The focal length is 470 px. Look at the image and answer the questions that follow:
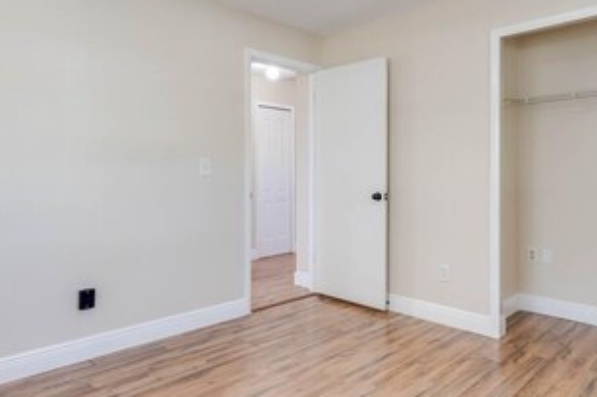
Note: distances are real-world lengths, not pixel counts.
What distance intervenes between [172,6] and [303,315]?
2535 mm

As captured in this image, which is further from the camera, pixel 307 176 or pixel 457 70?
pixel 307 176

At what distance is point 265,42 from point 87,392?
2.83 metres

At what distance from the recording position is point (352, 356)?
2.98 meters

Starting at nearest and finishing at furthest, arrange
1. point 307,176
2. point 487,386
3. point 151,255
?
point 487,386, point 151,255, point 307,176

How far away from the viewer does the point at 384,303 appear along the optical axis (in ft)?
12.7

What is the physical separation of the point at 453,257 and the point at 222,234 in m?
1.76

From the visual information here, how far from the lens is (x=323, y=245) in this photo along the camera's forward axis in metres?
4.33

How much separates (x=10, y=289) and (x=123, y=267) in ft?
2.11

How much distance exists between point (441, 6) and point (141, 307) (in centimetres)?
308

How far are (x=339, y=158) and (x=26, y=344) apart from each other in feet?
8.64

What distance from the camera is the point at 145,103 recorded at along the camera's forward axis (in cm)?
319

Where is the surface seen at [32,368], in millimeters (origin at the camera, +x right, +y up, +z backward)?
(-1500, -954, -2756)

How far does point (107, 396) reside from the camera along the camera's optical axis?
2526mm

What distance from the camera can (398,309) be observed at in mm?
3855

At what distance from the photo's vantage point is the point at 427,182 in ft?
12.0

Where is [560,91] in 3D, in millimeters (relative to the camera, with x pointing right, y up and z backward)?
(2048, 841, -3573)

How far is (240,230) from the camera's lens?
377cm

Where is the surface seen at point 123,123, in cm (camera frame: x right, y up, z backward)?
(-114, 50, -309)

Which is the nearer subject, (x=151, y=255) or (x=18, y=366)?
(x=18, y=366)

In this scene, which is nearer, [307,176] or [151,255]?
[151,255]

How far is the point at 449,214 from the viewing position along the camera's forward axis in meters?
3.53

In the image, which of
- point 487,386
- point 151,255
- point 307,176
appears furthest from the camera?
point 307,176
